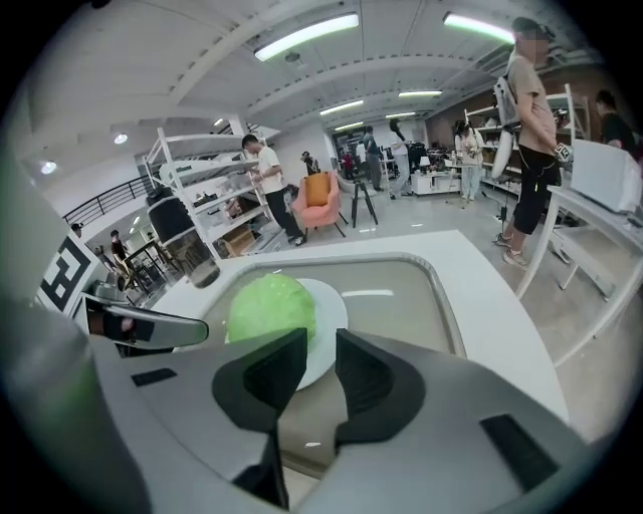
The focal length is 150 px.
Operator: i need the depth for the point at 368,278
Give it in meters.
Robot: 0.21 metres.
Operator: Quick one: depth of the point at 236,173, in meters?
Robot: 2.04 metres.
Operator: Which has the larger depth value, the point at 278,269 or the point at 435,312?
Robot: The point at 278,269.
